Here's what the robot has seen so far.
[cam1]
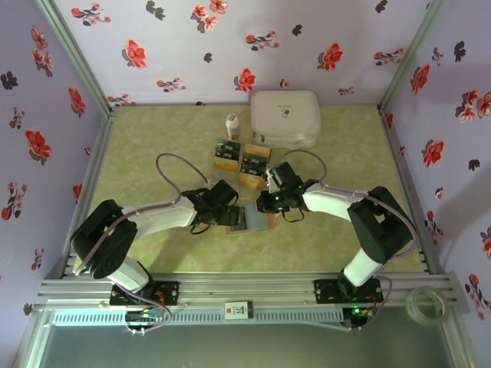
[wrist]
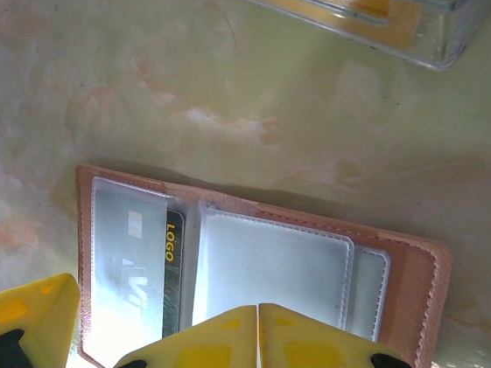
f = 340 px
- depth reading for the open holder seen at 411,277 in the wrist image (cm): 9.6
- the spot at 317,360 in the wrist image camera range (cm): 7.1
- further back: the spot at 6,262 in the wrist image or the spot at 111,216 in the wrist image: spot at 6,262 in the wrist image
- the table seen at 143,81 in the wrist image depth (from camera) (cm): 14.6
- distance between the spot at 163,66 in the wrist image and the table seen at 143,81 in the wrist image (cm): 1.2
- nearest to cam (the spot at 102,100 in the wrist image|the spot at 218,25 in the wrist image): spot at 218,25 in the wrist image
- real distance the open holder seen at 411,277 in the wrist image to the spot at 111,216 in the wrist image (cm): 12.1
